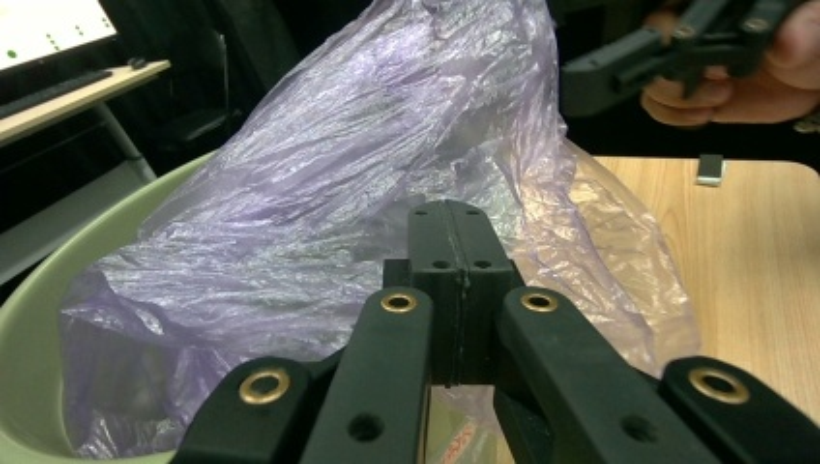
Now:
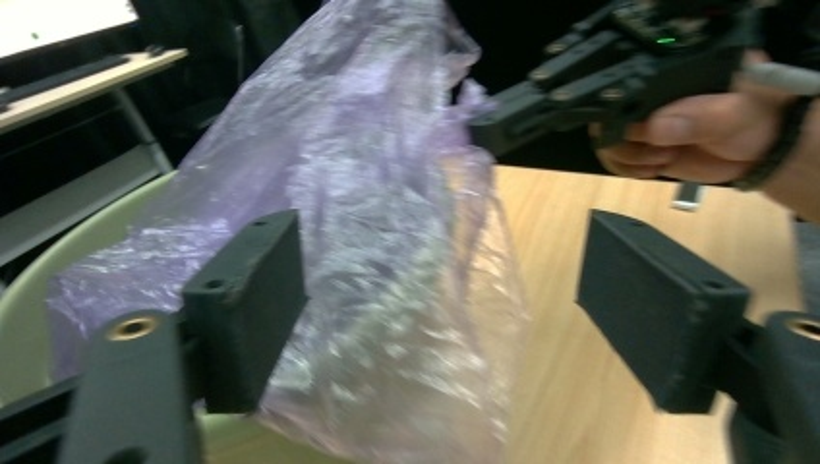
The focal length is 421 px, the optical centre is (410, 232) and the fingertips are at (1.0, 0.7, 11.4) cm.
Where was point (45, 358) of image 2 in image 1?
[56, 390]
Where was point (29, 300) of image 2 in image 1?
[27, 319]
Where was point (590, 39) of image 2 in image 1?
out of view
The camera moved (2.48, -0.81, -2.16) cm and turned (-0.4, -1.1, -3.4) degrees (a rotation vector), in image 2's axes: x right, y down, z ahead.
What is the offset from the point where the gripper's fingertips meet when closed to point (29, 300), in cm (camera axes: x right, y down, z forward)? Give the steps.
In image 1: (27, 319)
Lens distortion: small
Without the rotation = (27, 319) rotated by (0.4, 1.1, 3.4) degrees = (38, 292)
Parallax in x = 38 − 29 = 9 px, too small to triangulate
Depth ≈ 20.1 cm
Right of the camera = (x − centre x) × depth / focal length = (29 − 410) × 20.1 / 421 = -18.2 cm
Down from the camera = (y − centre y) × depth / focal length = (300 − 232) × 20.1 / 421 = 3.2 cm
Offset = (right, down, depth) − fingertips = (-18.2, 3.2, 20.1) − (1.0, 0.7, 11.4) = (-19.2, 2.5, 8.7) cm
If I closed now, would that point be between the fingertips? no
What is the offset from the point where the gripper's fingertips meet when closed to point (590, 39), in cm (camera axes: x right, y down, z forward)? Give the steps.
In image 1: out of view, so can't triangulate
Depth ≈ 21.9 cm
Right of the camera = (x − centre x) × depth / focal length = (590 − 410) × 21.9 / 421 = 9.4 cm
Down from the camera = (y − centre y) × depth / focal length = (39 − 232) × 21.9 / 421 = -10.0 cm
Offset = (right, down, depth) − fingertips = (9.4, -10.0, 21.9) − (1.0, 0.7, 11.4) = (8.4, -10.7, 10.5) cm
If I closed now, would that point be between the fingertips? no
